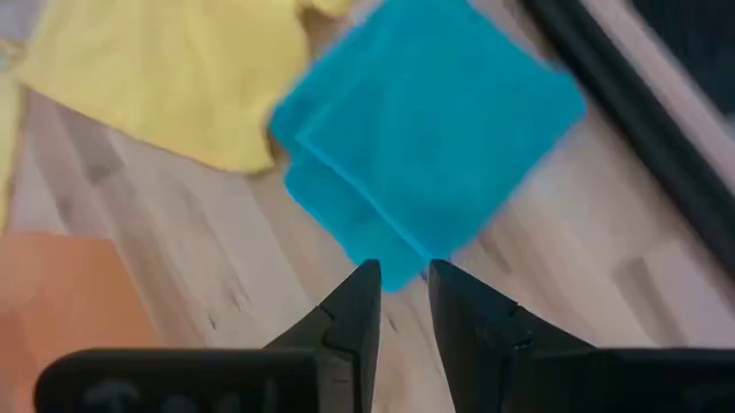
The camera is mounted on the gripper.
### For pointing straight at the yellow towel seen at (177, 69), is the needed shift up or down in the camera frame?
up

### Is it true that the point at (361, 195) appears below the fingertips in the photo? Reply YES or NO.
NO.

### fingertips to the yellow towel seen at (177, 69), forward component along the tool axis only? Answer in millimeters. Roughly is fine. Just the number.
221

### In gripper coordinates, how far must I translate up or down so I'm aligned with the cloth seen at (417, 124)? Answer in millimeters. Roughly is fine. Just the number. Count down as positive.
-22

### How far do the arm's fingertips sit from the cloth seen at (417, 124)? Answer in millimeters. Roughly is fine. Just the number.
145

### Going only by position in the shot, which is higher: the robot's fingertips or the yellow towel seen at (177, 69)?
The yellow towel seen at (177, 69).

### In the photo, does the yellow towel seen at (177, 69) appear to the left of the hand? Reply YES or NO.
YES.

